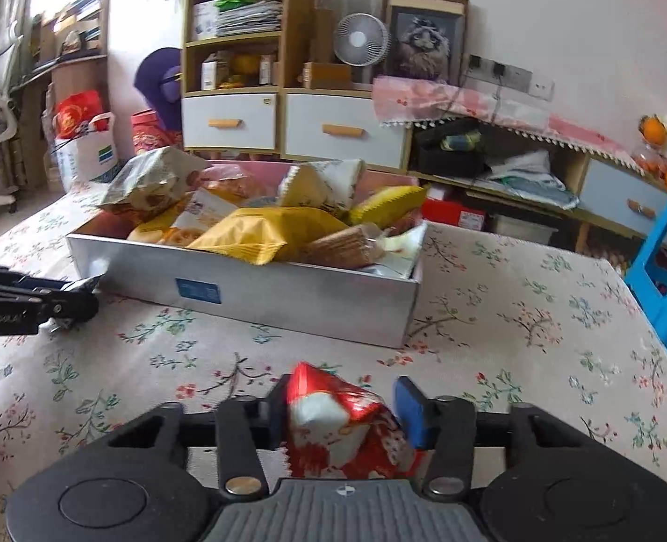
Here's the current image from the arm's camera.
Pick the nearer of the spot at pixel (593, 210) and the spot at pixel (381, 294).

The spot at pixel (381, 294)

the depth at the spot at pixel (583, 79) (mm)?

Roughly 848 mm

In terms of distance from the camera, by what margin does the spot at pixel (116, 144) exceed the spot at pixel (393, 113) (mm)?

Roughly 592 mm

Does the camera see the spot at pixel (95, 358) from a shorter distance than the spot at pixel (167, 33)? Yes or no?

Yes

